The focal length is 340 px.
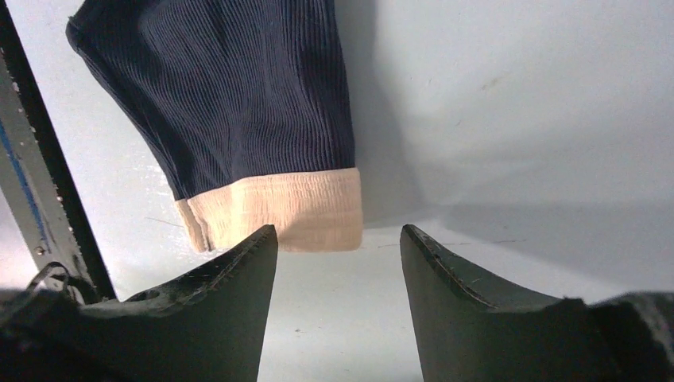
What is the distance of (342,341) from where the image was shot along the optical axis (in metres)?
0.21

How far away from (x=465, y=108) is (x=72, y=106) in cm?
29.1

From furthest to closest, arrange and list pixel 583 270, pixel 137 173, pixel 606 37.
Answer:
pixel 137 173, pixel 583 270, pixel 606 37

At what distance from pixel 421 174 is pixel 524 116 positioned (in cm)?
4.6

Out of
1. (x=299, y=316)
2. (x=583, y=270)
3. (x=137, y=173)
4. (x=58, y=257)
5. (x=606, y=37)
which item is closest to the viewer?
(x=606, y=37)

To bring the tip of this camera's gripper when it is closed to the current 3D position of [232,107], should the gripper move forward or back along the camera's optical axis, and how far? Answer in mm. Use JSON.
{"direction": "forward", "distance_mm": 28}

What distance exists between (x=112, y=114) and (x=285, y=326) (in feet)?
0.64

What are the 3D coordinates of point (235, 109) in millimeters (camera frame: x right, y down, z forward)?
(-54, -43, 177)

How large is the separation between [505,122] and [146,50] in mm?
181

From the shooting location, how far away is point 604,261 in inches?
5.10

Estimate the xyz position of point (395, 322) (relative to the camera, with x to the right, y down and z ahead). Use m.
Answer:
(0.031, 0.072, 0.188)

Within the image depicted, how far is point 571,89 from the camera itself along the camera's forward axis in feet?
0.38

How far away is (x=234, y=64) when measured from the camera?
16.7cm

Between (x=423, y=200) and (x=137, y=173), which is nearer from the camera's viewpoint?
(x=423, y=200)

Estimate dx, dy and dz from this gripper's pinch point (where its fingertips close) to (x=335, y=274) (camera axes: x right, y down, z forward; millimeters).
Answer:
(-2, 30, 47)

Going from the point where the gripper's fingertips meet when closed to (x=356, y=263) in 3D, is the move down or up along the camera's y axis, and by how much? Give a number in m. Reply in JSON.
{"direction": "down", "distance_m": 0.021}

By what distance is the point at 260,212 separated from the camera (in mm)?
157

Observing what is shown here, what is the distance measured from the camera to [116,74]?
0.605 feet

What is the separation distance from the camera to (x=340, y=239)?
14.8 centimetres

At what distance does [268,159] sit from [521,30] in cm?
10.9

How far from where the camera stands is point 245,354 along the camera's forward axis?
0.10 metres

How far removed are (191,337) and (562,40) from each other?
0.14 meters

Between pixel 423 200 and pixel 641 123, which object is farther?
pixel 423 200

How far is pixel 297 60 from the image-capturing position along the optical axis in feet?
0.44

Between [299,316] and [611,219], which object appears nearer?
[611,219]

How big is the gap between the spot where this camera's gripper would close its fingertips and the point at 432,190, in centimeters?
4.6

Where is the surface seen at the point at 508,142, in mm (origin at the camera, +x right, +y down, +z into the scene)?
(65, -19, 131)
